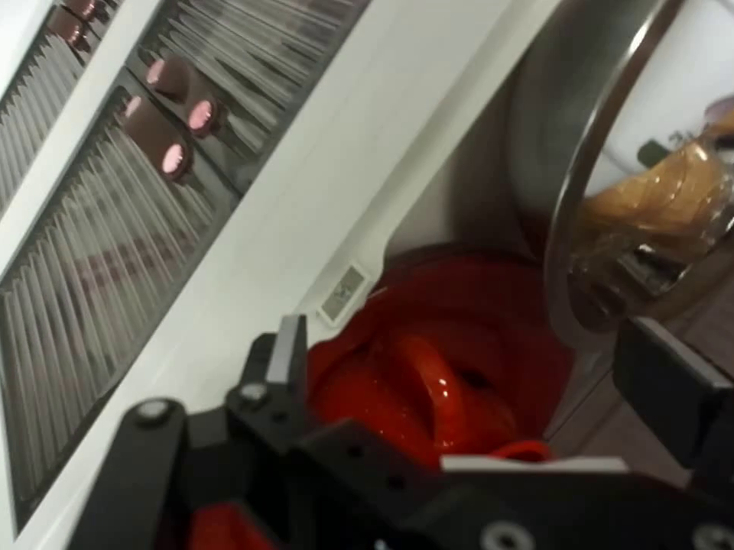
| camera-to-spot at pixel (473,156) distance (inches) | 9.4 |
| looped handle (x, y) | (433,382) |
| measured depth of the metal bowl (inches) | 6.6 |
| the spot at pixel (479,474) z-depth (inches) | 3.7 |
